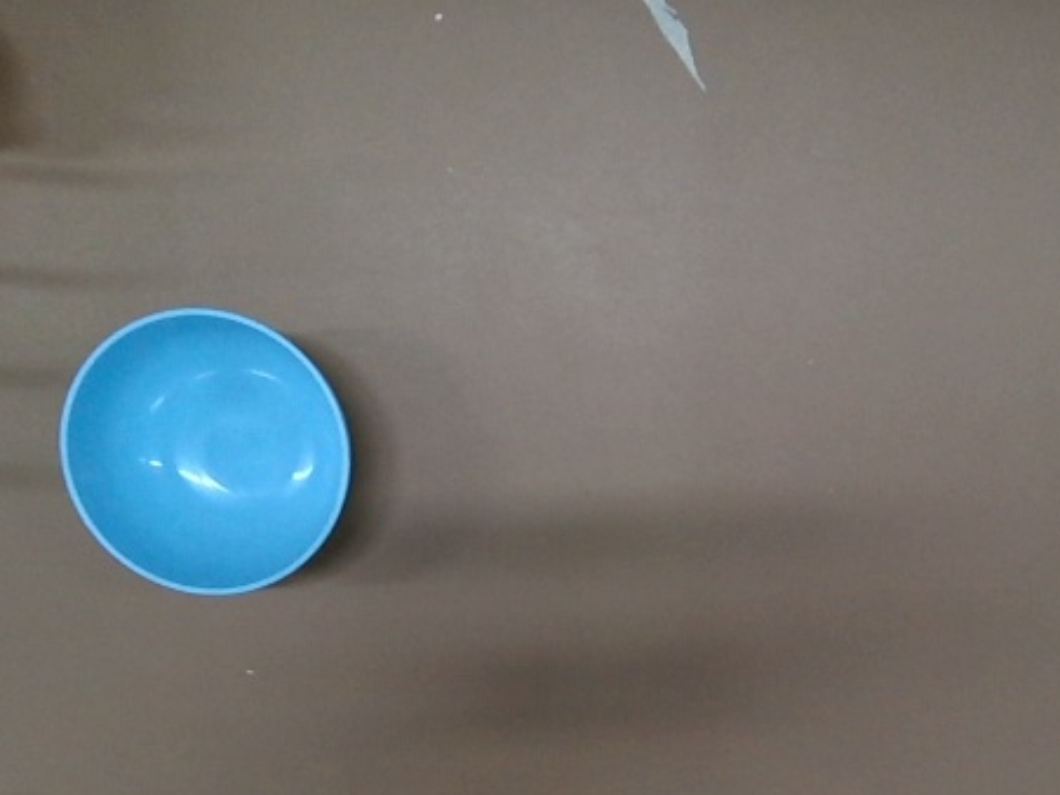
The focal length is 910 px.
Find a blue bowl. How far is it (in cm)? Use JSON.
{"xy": [205, 433], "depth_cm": 46.4}
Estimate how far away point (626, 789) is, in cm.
51.4
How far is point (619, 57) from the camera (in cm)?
44.8
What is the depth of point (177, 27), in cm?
44.2
